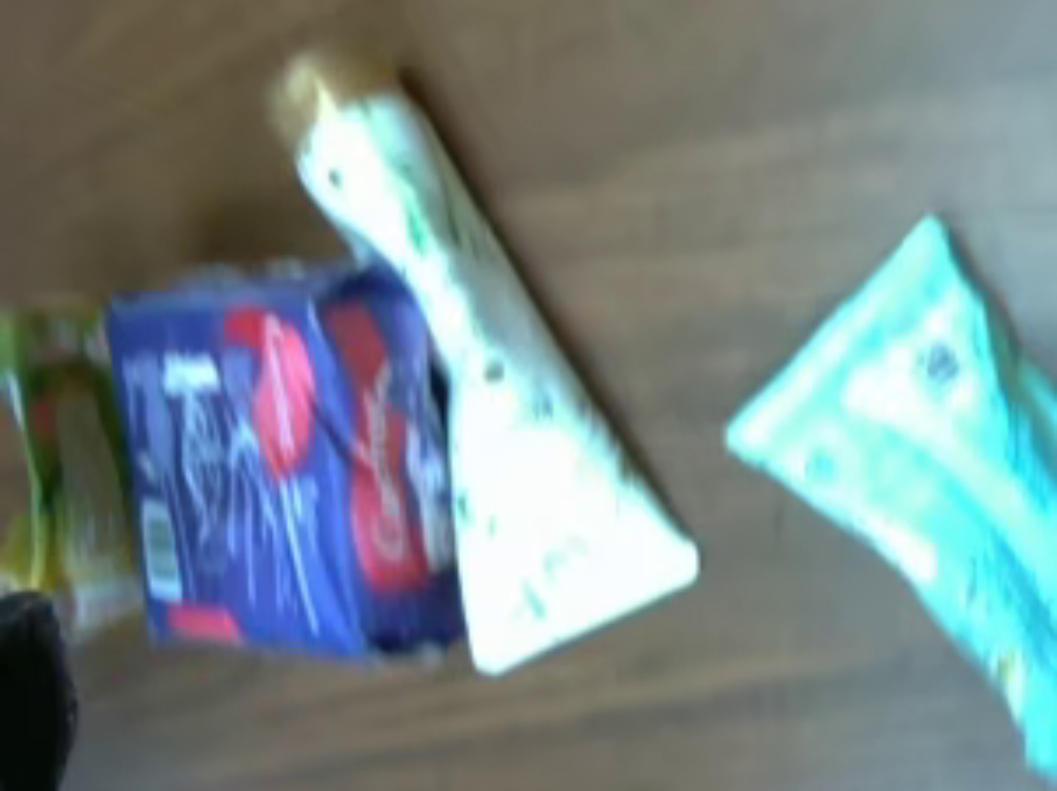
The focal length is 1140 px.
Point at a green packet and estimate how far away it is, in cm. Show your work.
Location: (68, 547)
Endpoints: (32, 305), (68, 632)
Apparent span = √((68 − 32)² + (632 − 305)²) = 329 px
Real span ≈ 12.9 cm
Depth = focal length × real span / apparent span = 1140 × 12.9 / 329 = 44.7 cm
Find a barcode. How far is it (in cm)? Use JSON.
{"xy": [162, 558], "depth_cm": 39.8}
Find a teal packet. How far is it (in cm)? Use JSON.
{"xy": [908, 425], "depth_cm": 31.4}
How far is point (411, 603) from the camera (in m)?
0.363
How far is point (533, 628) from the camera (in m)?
0.359
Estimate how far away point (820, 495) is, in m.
0.329
